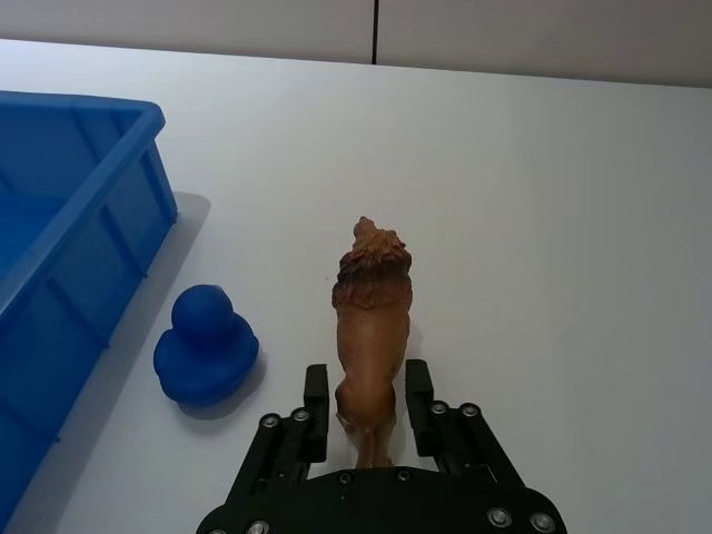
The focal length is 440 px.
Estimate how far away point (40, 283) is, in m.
0.164
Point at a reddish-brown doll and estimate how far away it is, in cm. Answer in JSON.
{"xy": [373, 300], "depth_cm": 17.1}
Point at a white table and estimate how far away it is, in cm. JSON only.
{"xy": [556, 223], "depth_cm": 28.6}
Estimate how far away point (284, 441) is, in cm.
13.9
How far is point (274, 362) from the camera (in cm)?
21.7
